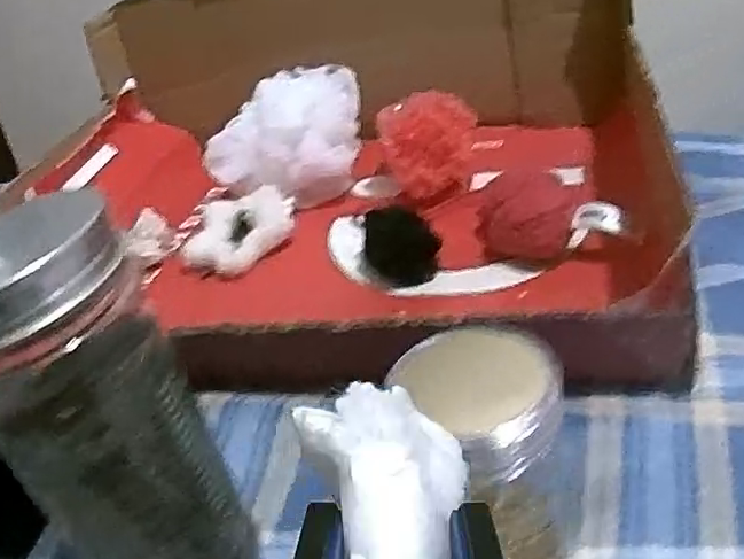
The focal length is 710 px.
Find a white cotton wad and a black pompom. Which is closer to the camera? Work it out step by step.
White cotton wad: at (292, 139), depth ≈ 37.5 cm
Black pompom: at (400, 242), depth ≈ 31.7 cm
Depths: 31.7 < 37.5
Closer: black pompom
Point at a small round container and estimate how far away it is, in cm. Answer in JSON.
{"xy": [490, 387], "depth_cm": 15.5}
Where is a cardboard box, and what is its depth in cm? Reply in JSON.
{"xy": [515, 20], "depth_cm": 40.6}
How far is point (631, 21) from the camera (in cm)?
36.5
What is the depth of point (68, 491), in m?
0.17
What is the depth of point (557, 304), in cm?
29.6
